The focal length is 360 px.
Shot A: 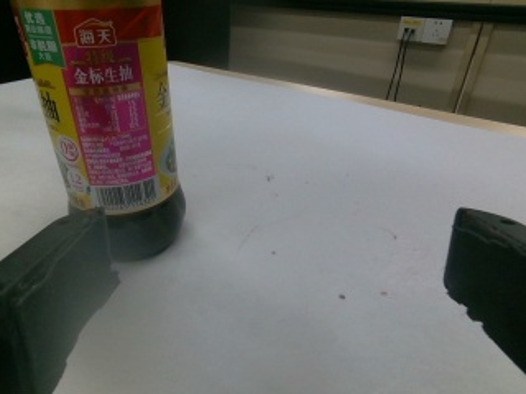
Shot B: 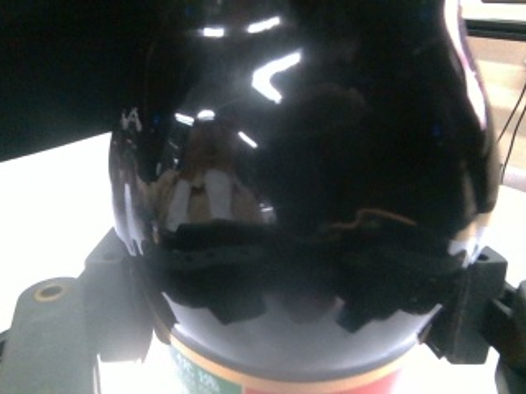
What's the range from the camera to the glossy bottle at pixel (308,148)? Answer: ~5.3 cm
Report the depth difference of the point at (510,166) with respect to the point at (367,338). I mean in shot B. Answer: ~126.3 cm
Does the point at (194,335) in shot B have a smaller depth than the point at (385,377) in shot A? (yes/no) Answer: yes
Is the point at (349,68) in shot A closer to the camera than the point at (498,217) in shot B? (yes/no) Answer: no
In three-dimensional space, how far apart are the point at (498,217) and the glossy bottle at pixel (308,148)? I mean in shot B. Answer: ~39.6 cm
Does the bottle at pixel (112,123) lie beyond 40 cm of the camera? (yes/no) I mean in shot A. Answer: no
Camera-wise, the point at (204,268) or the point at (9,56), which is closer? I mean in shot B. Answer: the point at (204,268)
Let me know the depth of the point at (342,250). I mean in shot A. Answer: ~21.8 cm
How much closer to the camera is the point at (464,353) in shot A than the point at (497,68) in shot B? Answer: 109.5 cm
